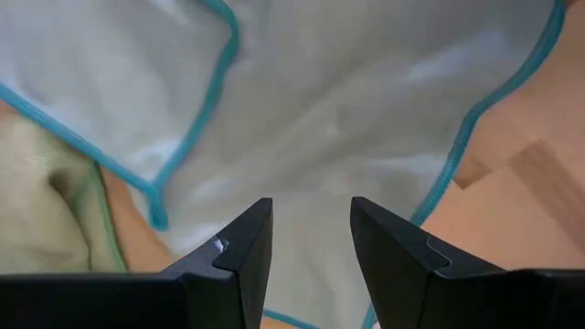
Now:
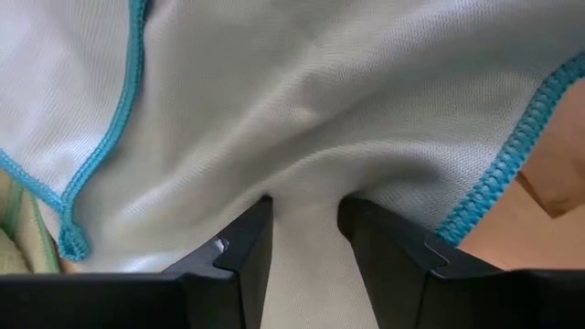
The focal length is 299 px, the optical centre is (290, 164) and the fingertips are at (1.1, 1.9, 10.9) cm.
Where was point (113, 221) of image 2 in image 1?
[187, 203]
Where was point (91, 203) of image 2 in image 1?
[172, 189]
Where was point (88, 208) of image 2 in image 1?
[170, 193]
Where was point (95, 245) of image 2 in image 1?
[175, 220]
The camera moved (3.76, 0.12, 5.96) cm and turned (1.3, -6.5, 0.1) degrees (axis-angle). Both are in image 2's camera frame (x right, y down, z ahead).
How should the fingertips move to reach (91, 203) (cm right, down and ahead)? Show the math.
Same point in image 1: (172, 189)
Lens distortion: small
With the camera's turn undone = (172, 189) rotated by (-1.3, 6.5, -0.1) degrees = (210, 195)
Parallax in x = 210 - 91 = 119 px
Pixels from centre = 210 - 290 = -80 px
Depth = (focal length × move right - pixels from centre × move ahead) / parallax = (299 × 3.76 - (-80) × 5.96) / 119 = (1124.24 - (-476.8)) / 119 = 1601.04 / 119 = 13.5 cm
Right of the camera = (x - centre x) × depth / focal length = (91 - 290) × 13.5 / 299 = -9.0 cm
Down from the camera = (y - centre y) × depth / focal length = (203 - 164) × 13.5 / 299 = 1.8 cm
From the fingertips = (right, down, depth) - fingertips = (-9.0, 1.8, 13.5) - (1.1, 1.9, 10.9) = (-10.1, -0.1, 2.6) cm
Between the fingers? no
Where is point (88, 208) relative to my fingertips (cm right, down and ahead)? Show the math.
Same point in image 1: (170, 193)
Lens distortion: small
With the camera's turn undone = (170, 193) rotated by (-1.3, 6.5, -0.1) degrees = (208, 199)
Parallax in x = 208 - 88 = 120 px
Pixels from centre = 208 - 290 = -82 px
Depth = (focal length × move right - pixels from centre × move ahead) / parallax = (299 × 3.76 - (-82) × 5.96) / 120 = (1124.24 - (-488.72)) / 120 = 1612.96 / 120 = 13.4 cm
Right of the camera = (x - centre x) × depth / focal length = (88 - 290) × 13.4 / 299 = -9.1 cm
Down from the camera = (y - centre y) × depth / focal length = (208 - 164) × 13.4 / 299 = 2.0 cm
From the fingertips = (right, down, depth) - fingertips = (-9.1, 2.0, 13.4) - (1.1, 1.9, 10.9) = (-10.2, 0.1, 2.5) cm
Between the fingers? no
